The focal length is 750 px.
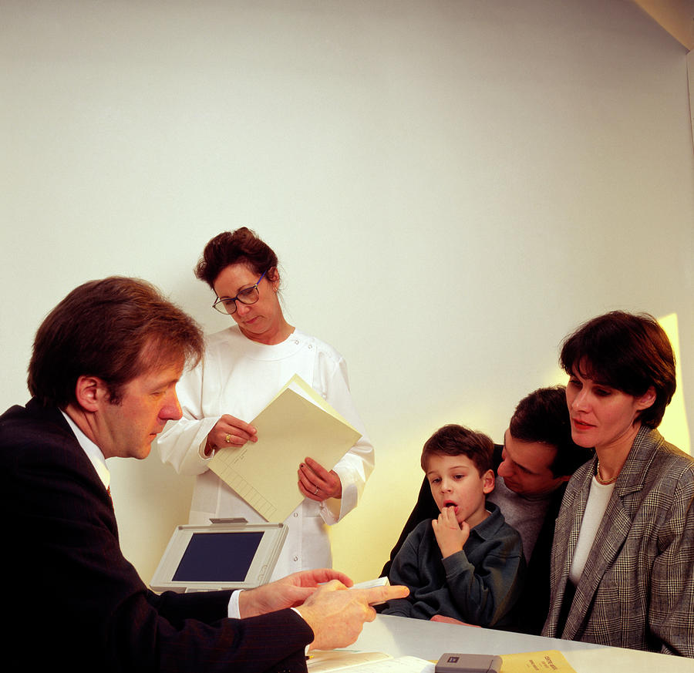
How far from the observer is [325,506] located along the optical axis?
280 centimetres

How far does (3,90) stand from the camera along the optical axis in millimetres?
3404

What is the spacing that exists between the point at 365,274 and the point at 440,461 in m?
1.37

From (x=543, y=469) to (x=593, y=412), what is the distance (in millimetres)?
511

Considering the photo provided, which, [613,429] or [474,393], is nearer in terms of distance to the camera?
[613,429]

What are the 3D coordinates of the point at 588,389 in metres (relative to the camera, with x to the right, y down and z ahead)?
(0.65, 0.14, 2.02)

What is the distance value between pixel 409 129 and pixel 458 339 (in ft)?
3.55

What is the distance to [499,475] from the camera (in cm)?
254

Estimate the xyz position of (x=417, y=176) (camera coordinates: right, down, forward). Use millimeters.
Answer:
(352, -800, 3738)

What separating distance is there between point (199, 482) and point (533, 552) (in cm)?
127

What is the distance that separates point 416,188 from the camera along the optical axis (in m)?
3.73

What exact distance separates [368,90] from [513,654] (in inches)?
116

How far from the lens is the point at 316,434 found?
98.2 inches

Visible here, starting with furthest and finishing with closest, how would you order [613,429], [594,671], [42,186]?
[42,186]
[613,429]
[594,671]

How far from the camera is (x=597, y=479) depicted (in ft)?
6.89

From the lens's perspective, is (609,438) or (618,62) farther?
(618,62)

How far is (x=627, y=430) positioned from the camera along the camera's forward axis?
199cm

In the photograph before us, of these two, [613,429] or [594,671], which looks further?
[613,429]

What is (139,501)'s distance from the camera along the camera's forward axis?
10.9 feet

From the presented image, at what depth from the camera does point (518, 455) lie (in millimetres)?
2416

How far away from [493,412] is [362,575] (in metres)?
1.00

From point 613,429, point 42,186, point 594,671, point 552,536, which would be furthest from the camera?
point 42,186

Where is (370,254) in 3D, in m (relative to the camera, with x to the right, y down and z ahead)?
(0.11, -0.40, 3.66)
